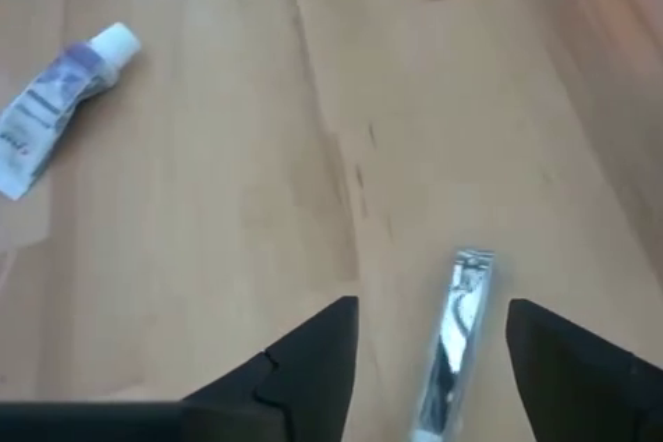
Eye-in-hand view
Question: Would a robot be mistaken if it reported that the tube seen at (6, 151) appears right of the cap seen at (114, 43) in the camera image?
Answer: Yes.

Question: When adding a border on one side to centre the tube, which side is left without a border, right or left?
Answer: Right.

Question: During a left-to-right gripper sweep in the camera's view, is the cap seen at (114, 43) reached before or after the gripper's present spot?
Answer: Before.

